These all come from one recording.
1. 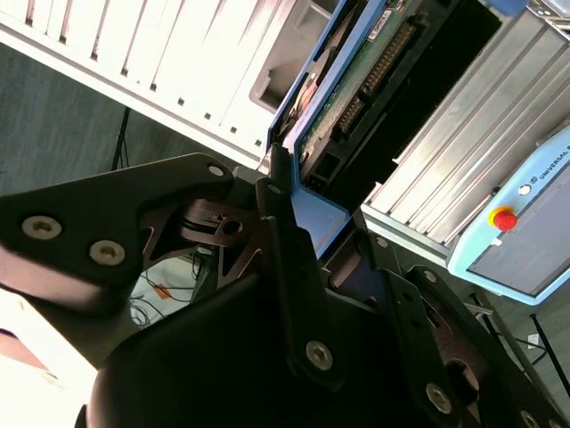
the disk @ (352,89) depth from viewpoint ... 4.8 inches.
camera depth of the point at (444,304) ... 4.4 inches.
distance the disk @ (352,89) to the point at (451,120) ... 17.0 inches.
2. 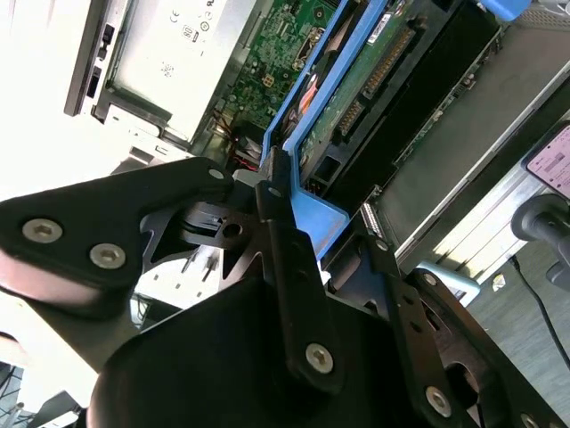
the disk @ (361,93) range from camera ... 4.8 inches.
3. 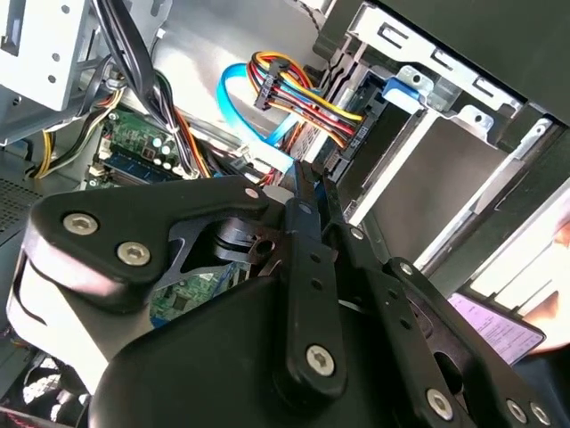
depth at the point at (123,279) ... 2.6 inches.
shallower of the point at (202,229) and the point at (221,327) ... The point at (221,327).
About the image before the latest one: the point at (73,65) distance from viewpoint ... 10.6 inches.
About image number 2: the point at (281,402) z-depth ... 2.4 inches.
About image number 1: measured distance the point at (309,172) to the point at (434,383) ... 3.1 inches.
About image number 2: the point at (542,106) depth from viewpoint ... 11.2 inches.
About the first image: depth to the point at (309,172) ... 5.1 inches.
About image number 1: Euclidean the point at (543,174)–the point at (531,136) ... 2.3 inches.
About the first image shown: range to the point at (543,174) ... 19.2 inches.
